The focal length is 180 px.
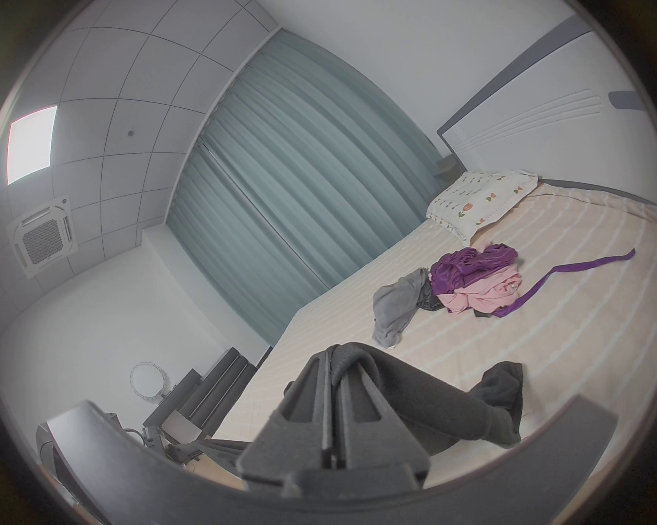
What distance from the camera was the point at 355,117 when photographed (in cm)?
128.0

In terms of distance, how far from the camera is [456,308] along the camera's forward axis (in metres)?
0.422

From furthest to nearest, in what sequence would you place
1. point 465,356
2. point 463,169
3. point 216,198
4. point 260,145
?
1. point 216,198
2. point 260,145
3. point 463,169
4. point 465,356

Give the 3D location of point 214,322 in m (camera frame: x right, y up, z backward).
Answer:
(-1.696, -0.880, -2.291)

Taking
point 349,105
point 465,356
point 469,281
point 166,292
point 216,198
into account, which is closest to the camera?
point 465,356

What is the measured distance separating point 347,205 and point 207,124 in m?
2.049

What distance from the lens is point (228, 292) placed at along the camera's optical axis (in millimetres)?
2532

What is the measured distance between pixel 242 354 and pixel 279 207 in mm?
2174

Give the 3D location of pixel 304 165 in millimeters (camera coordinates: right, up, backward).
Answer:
(-220, 928, -1549)

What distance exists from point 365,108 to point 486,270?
161.8cm

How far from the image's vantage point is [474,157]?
754 mm

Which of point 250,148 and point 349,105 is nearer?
point 349,105

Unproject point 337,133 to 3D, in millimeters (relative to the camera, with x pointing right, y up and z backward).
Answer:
(86, 1160, -1368)

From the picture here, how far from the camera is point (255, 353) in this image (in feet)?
8.243

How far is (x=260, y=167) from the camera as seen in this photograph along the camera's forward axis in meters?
1.650

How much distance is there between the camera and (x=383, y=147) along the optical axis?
1332mm

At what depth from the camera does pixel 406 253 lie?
101.6cm

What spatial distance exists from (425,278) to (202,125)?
276.6 centimetres

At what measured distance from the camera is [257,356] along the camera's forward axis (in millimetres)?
2501

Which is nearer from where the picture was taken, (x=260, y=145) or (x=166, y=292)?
(x=260, y=145)

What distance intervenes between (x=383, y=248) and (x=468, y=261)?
50.15 inches

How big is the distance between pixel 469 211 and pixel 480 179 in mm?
346
